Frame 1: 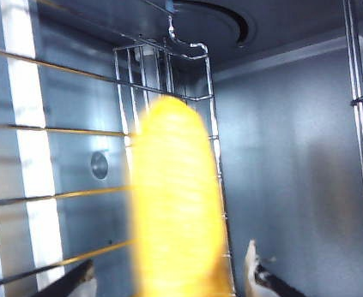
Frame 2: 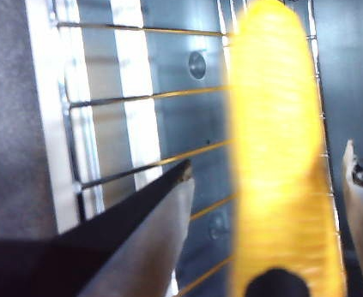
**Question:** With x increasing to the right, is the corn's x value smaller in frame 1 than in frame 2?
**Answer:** Yes

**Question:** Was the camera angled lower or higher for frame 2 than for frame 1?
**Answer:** Lower

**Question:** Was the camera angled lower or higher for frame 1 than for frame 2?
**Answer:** Higher

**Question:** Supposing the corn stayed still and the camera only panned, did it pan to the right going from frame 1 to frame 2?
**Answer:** No

